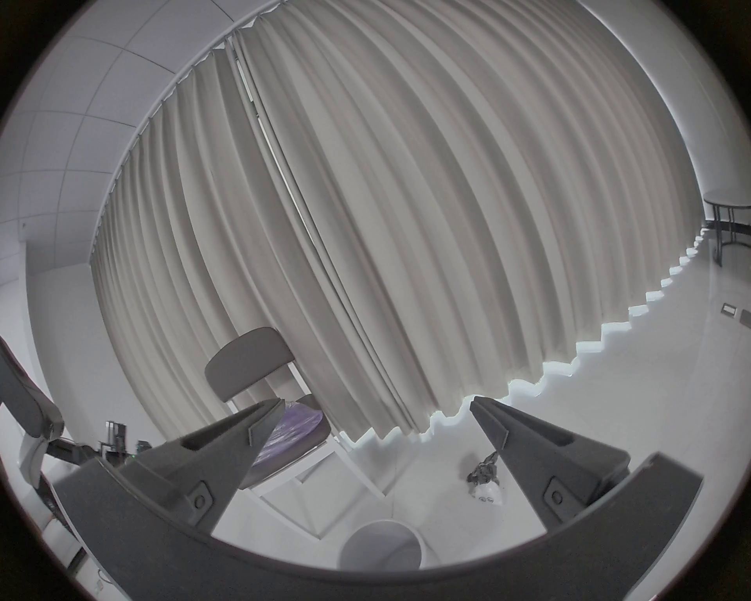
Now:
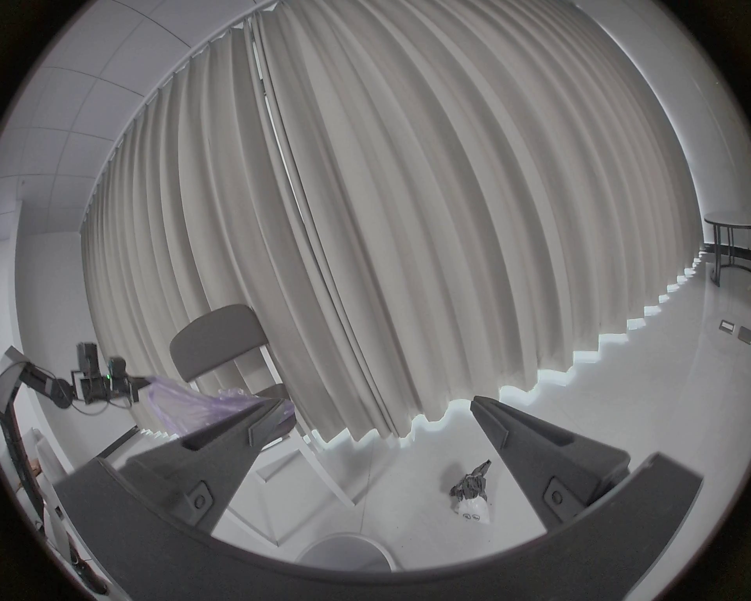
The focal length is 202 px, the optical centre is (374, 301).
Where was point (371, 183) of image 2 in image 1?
[375, 207]
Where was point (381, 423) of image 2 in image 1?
[402, 421]
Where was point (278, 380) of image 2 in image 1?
[307, 391]
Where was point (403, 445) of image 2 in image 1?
[424, 439]
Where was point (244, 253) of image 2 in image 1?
[263, 280]
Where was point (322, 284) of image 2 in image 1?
[340, 305]
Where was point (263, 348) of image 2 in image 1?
[290, 364]
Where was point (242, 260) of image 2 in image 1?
[262, 286]
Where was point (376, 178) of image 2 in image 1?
[379, 202]
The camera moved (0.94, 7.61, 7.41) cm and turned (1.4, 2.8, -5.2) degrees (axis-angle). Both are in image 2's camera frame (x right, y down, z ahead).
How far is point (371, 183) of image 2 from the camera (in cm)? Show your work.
Same point in image 1: (375, 207)
Lens distortion: too large to triangulate
Depth by eye ≈ 60.9 cm
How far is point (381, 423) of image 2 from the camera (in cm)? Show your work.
Same point in image 1: (402, 421)
Lens distortion: too large to triangulate
Depth by eye ≈ 78.8 cm
